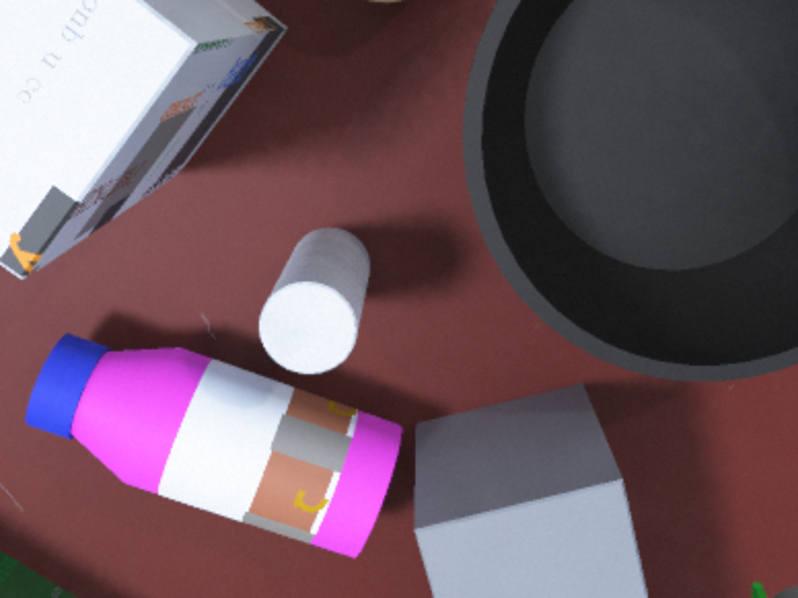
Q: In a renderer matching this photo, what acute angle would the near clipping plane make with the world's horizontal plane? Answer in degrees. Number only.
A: 17
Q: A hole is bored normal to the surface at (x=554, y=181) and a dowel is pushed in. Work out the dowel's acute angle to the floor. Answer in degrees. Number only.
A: 90
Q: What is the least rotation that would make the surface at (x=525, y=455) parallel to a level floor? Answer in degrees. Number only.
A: 90
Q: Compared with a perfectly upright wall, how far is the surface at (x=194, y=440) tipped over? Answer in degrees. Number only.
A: 72
